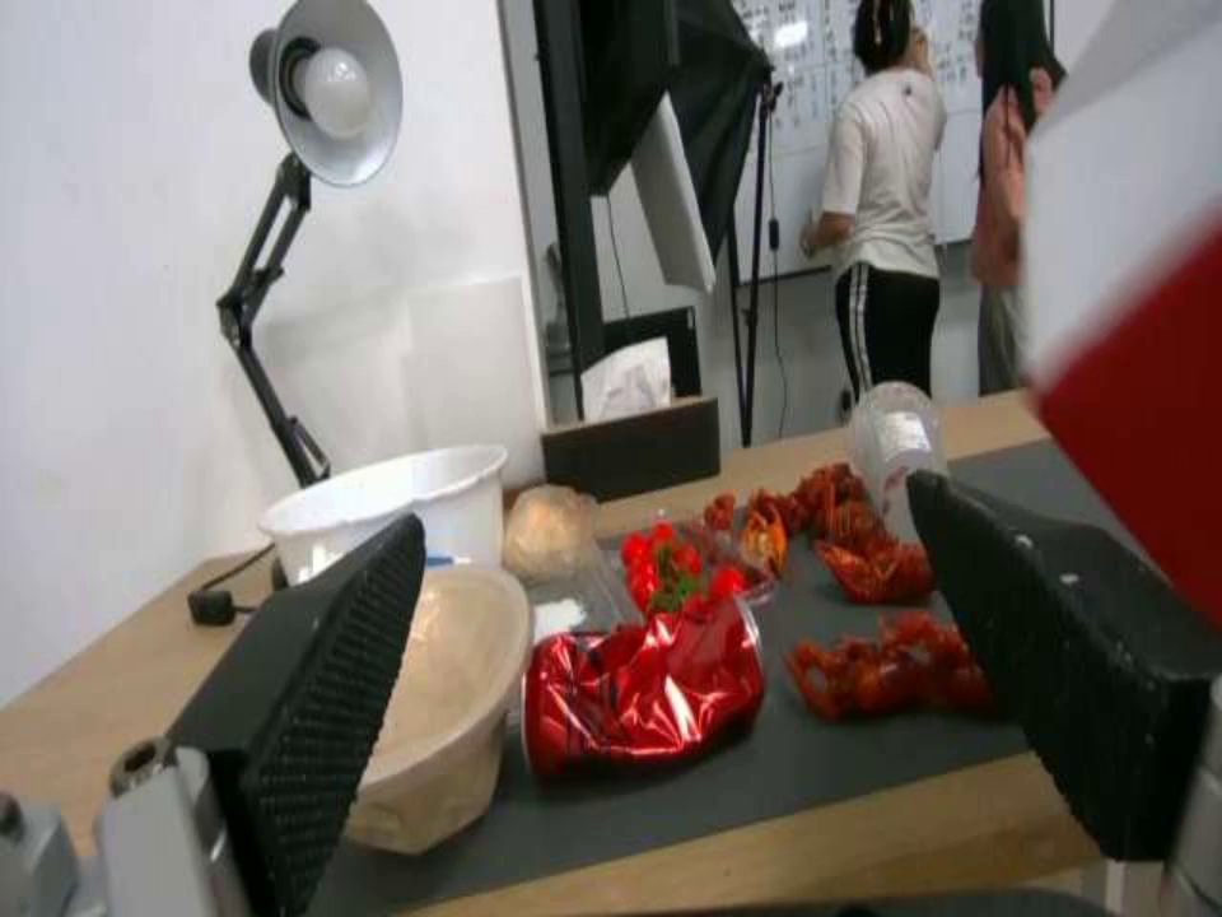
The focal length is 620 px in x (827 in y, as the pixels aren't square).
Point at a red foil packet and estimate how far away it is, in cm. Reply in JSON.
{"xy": [642, 696], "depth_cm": 33.0}
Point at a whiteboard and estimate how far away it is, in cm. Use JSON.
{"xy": [803, 36], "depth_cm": 247.2}
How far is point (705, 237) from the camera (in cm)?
136.1
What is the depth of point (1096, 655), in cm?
7.7
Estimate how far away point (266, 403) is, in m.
0.722
